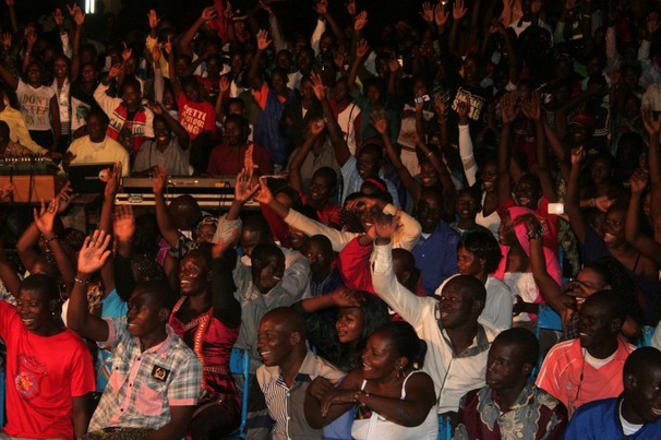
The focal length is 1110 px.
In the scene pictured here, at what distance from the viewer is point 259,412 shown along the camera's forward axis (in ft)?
21.0

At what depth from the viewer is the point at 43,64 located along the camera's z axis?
12841mm

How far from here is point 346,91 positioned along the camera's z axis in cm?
1140

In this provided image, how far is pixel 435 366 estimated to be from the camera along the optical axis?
6.37 m

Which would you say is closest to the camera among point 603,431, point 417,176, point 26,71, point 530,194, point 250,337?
point 603,431

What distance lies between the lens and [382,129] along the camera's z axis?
962 centimetres

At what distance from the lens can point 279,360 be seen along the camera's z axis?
6.11 meters

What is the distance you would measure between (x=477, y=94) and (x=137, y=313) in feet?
21.4

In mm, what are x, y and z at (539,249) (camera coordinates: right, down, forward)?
(1347, 190, 7142)

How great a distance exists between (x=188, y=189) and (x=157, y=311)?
12.1 ft

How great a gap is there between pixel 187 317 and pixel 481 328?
181 cm

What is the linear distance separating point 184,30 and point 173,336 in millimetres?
10479

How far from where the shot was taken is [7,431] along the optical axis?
619 cm

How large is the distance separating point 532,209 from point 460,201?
2.00 ft

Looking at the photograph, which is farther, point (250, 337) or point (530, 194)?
point (530, 194)

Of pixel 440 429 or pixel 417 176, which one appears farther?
pixel 417 176

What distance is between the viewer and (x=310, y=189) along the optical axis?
925 centimetres

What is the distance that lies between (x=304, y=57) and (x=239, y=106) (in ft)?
6.19

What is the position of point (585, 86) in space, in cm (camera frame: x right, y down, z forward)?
(290, -151, 1261)

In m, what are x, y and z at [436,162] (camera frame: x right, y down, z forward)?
(0.93, -0.51, 9.73)

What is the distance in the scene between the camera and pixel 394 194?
31.8ft

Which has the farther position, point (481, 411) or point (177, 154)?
point (177, 154)

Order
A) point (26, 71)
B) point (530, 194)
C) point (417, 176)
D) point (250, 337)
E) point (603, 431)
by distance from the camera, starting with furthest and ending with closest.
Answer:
1. point (26, 71)
2. point (417, 176)
3. point (530, 194)
4. point (250, 337)
5. point (603, 431)
